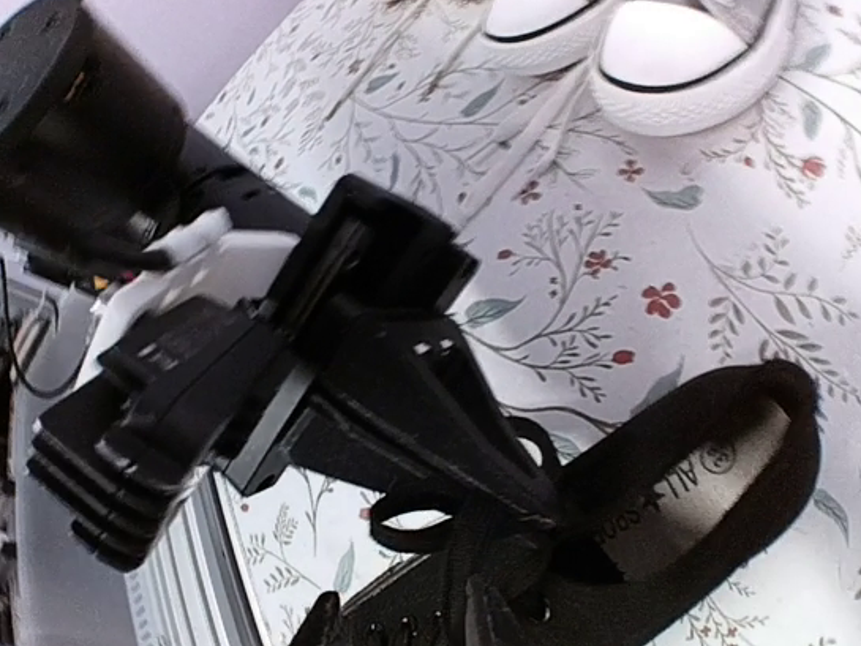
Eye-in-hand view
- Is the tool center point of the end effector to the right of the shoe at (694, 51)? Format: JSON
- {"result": false}
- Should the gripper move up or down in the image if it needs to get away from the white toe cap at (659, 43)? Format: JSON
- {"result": "down"}
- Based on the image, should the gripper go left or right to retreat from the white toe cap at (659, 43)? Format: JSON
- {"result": "left"}
